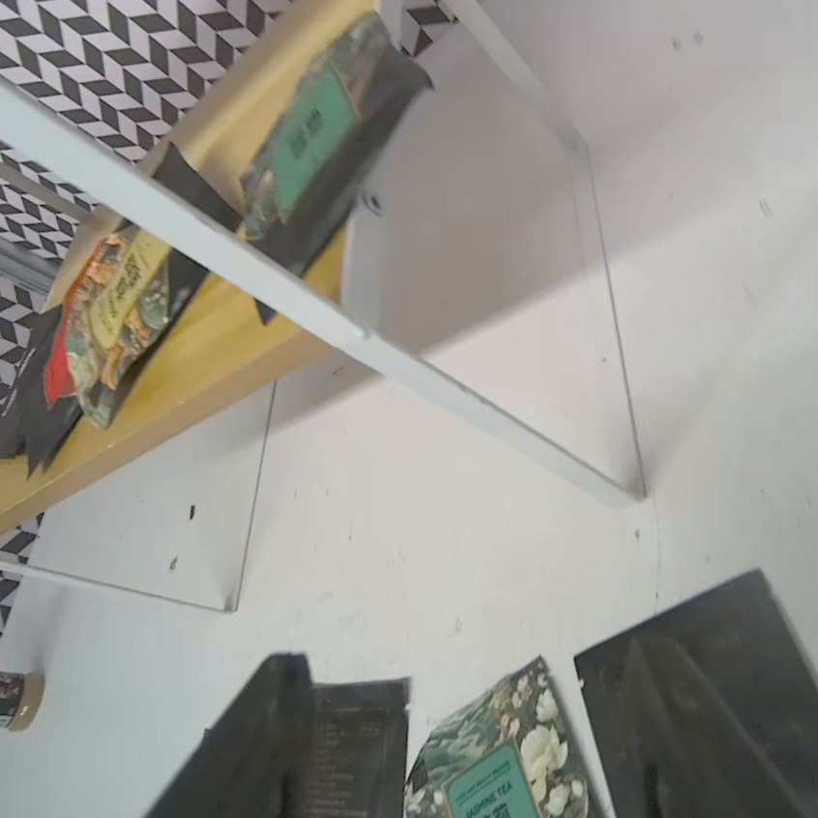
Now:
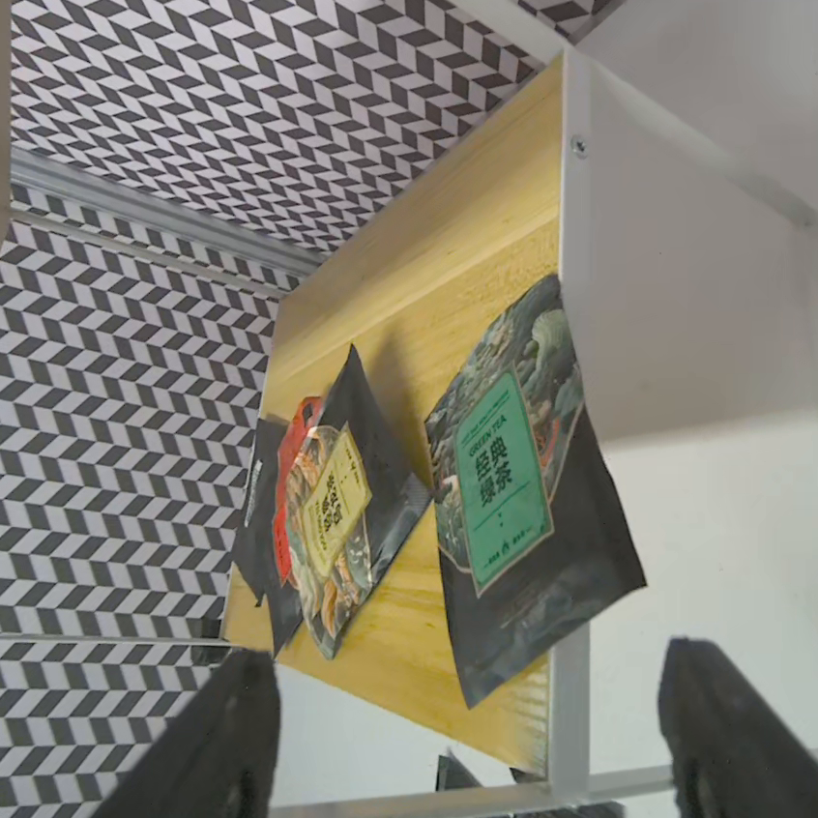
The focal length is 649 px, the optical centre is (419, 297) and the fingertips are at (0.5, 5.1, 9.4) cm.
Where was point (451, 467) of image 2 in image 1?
[265, 172]
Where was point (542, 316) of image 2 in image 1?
[360, 23]
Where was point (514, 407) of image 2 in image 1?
[331, 84]
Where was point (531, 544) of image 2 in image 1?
[339, 140]
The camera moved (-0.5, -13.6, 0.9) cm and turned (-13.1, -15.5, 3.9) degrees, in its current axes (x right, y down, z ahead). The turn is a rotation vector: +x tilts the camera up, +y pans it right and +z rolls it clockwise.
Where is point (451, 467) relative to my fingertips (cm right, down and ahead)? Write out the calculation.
Match in image 1: (265, 172)
Lens distortion: small
Corrected for the turn = (265, 172) rotated by (13.1, 15.5, -3.9) degrees = (426, 19)
Parallax in y = 19 − 467 = -448 px
Pixels from centre = 19 − 297 = -278 px
Depth = (focal length × move down − pixels from centre × move ahead) ÷ parallax = (649 × (-13.6) − (-278) × 0.9) ÷ (-448) = (-8826.4 − (-250.2)) ÷ (-448) = -8576.2 ÷ (-448) = 19.1 cm
Right of the camera ≈ 0.9 cm
Down from the camera ≈ 4.7 cm
Offset = (right, down, depth) − fingertips = (0.9, 4.7, 19.1) − (0.5, 5.1, 9.4) = (0.4, -0.4, 9.7) cm
Would the fingertips close on that exact spot? no
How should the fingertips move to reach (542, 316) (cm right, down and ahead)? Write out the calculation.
Match in image 1: (360, 23)
Lens distortion: small
Corrected for the turn = (360, 23) rotated by (13.1, 15.5, -3.9) degrees = (515, -179)
Parallax in y = -179 − 316 = -495 px
Pixels from centre = -179 − 297 = -476 px
Depth = (focal length × move down − pixels from centre × move ahead) ÷ parallax = (649 × (-13.6) − (-476) × 0.9) ÷ (-495) = (-8826.4 − (-428.4)) ÷ (-495) = -8398 ÷ (-495) = 17.0 cm
Right of the camera = (x − centre x) × depth ÷ focal length = (542 − 419) × 17.0 ÷ 649 = 3.2 cm
Down from the camera = (y − centre y) × depth ÷ focal length = (316 − 297) × 17.0 ÷ 649 = 0.5 cm
Offset = (right, down, depth) − fingertips = (3.2, 0.5, 17.0) − (0.5, 5.1, 9.4) = (2.7, -4.6, 7.6) cm
Would the fingertips close on that exact spot? no
